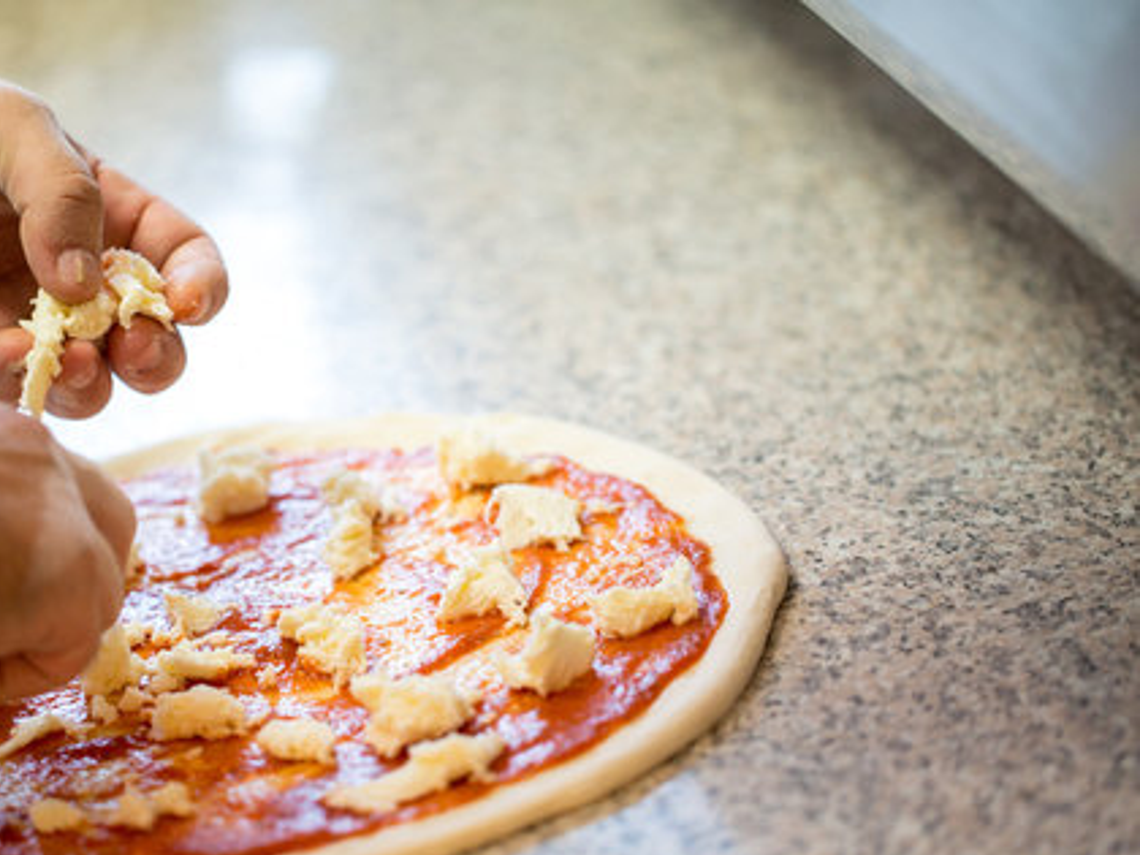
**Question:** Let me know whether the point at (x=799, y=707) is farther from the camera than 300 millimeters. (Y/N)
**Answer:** Y

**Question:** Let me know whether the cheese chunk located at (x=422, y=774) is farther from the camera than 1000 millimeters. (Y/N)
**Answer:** N

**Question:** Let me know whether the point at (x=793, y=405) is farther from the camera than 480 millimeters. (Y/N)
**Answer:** Y

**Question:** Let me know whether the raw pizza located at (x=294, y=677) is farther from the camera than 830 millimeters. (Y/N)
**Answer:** N

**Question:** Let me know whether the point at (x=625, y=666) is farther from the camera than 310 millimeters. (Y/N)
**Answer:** Y

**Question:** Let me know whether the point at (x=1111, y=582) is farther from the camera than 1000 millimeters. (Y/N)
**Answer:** N

